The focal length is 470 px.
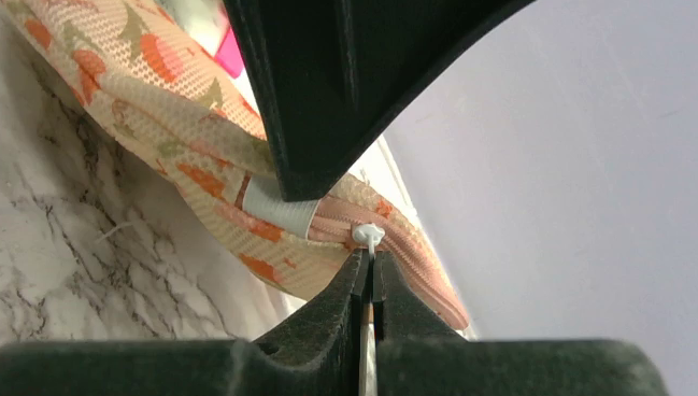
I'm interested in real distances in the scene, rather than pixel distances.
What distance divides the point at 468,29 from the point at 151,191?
245 millimetres

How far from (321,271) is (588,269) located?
0.510m

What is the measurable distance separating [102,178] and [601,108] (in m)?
0.520

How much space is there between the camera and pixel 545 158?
0.570m

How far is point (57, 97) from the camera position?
27.6 cm

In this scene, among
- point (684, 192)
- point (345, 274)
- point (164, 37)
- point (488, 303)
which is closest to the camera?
point (345, 274)

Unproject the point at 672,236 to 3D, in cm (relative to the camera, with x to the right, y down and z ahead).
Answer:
(37.9, 4.5, 50.9)

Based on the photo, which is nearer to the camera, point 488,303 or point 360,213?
point 360,213

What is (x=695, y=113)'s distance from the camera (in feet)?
1.587

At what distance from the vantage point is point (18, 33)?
274mm

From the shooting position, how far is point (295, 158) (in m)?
0.136

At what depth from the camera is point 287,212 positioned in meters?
0.152

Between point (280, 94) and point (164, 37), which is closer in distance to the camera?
point (280, 94)

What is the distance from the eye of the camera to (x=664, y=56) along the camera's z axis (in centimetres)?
49.3

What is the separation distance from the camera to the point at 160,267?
28.0 cm

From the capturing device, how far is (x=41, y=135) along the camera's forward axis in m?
0.258

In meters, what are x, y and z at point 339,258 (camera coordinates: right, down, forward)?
(-0.003, 0.020, 0.157)

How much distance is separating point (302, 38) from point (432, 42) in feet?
0.103

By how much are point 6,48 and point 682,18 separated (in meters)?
0.602

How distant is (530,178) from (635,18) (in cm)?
21.8

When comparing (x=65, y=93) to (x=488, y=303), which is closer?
(x=65, y=93)

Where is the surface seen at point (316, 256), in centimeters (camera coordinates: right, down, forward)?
(-1.0, 2.0, 15.8)

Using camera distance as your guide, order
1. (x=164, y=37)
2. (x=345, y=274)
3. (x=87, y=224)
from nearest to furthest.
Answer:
(x=345, y=274)
(x=164, y=37)
(x=87, y=224)
